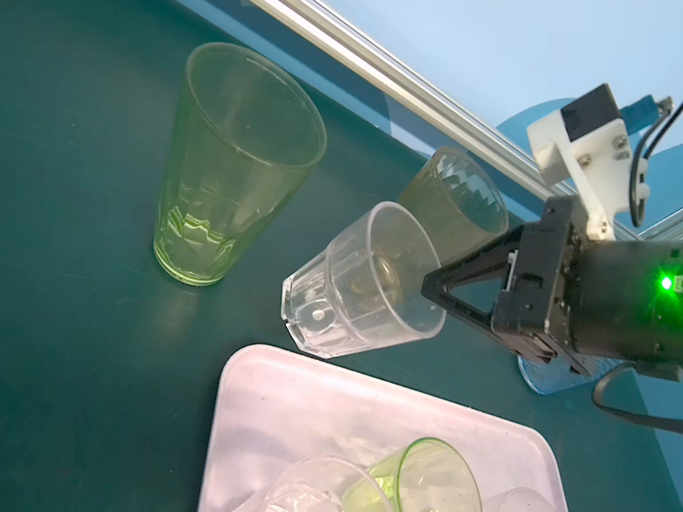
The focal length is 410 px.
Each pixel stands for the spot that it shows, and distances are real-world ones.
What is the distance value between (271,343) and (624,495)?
0.495m

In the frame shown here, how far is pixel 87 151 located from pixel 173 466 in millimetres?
221

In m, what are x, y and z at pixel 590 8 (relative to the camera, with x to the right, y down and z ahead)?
(0.278, -0.255, 0.493)

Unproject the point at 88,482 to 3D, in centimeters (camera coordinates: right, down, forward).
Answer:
(-13.8, 11.6, 21.5)

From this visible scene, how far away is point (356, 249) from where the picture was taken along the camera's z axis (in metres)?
0.260

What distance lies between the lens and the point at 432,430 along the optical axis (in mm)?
366

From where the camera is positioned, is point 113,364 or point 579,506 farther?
point 579,506

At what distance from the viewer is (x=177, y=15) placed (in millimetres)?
449

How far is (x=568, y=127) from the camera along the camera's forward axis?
0.237 metres

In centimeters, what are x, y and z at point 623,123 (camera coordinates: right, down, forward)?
(14.9, -6.4, 22.6)

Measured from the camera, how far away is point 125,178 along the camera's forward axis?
12.63 inches

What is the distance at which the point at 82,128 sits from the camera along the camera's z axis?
0.322 metres

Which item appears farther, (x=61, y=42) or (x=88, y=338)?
(x=61, y=42)

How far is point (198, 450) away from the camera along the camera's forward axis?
9.94 inches

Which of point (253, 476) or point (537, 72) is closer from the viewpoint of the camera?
point (253, 476)

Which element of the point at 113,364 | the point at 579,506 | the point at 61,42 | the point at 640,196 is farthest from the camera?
the point at 579,506

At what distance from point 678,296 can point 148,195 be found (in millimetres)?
332

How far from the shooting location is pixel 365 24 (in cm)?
50.6

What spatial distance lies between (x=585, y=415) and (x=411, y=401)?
0.310m

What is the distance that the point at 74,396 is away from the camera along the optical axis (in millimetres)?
232

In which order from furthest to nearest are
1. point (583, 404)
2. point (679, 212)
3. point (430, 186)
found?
1. point (679, 212)
2. point (583, 404)
3. point (430, 186)

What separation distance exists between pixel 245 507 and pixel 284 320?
0.438ft

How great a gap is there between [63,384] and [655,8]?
0.658 meters
